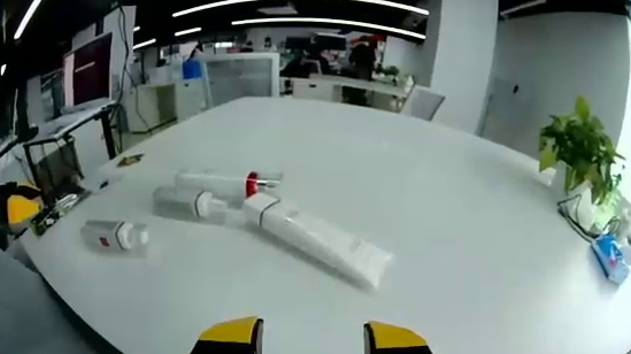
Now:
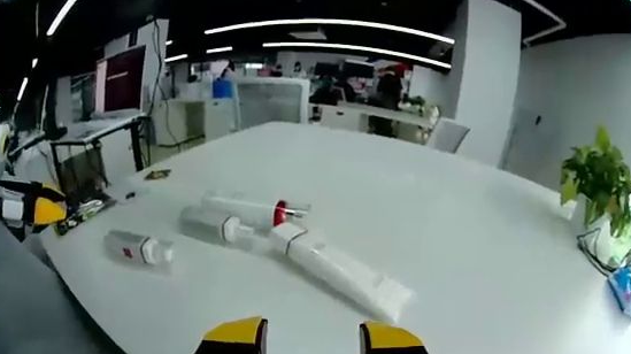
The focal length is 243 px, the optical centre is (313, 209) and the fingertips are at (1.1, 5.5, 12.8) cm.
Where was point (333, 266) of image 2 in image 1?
[307, 233]
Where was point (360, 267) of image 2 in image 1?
[335, 232]
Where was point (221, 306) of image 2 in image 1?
[199, 284]
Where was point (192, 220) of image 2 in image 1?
[165, 199]
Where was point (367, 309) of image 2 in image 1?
[344, 274]
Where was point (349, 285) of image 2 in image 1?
[325, 251]
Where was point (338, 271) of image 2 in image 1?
[312, 238]
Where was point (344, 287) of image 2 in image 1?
[319, 253]
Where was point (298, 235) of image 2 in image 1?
[271, 204]
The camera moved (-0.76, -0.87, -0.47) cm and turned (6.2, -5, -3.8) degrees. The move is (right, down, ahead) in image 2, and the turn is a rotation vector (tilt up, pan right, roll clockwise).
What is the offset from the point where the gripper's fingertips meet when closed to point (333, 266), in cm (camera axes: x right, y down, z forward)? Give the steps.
In image 1: (307, 233)
Lens distortion: small
With the camera's turn undone = (307, 233) rotated by (-6.2, 5, 3.8) degrees = (326, 260)
Shift in x = 326 - 333 = -7 px, too small to triangulate
Estimated depth ~ 26.1 cm
Right of the camera = (x - centre x) * depth / focal length = (333 - 313) * 26.1 / 243 = 2.1 cm
Down from the camera = (y - centre y) * depth / focal length = (266 - 209) * 26.1 / 243 = 6.1 cm
From the fingertips = (right, down, depth) - fingertips = (2.1, 6.1, 26.1) - (1.1, 5.5, 12.8) = (1.0, 0.6, 13.3) cm
Between the fingers? no
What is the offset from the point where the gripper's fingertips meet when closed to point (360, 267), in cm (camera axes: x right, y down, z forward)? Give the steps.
In image 1: (335, 232)
Lens distortion: small
With the camera's turn undone = (335, 232) rotated by (-6.2, 5, 3.8) degrees = (355, 262)
Shift in x = 355 - 360 = -5 px, too small to triangulate
Estimated depth ~ 26.8 cm
Right of the camera ~ 5.3 cm
Down from the camera ~ 6.5 cm
From the fingertips = (right, down, depth) - fingertips = (5.3, 6.5, 26.8) - (1.1, 5.5, 12.8) = (4.2, 1.0, 14.0) cm
Between the fingers? no
